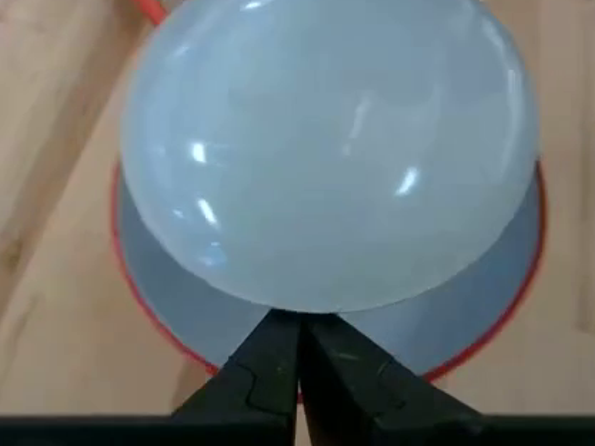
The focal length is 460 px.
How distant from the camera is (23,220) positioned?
237mm

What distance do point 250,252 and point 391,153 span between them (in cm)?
3.9

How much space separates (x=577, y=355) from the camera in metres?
0.280

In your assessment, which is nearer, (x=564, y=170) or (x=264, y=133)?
(x=264, y=133)

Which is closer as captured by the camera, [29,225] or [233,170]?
[233,170]

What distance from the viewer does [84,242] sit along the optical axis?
0.787ft

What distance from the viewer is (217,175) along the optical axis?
0.104 metres

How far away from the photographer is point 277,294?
96mm

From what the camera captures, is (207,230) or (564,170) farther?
(564,170)

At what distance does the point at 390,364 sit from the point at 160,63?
0.282 feet

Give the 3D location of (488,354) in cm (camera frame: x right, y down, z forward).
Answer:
(10.7, 7.4, 26.8)

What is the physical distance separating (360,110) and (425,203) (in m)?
0.026

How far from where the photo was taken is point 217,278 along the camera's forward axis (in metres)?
0.097

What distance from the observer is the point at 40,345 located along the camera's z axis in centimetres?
21.5

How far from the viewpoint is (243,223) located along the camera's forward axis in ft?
0.330

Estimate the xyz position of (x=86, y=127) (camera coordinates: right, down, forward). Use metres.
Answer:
(-0.126, -0.057, 0.266)

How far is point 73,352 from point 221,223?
0.164 m
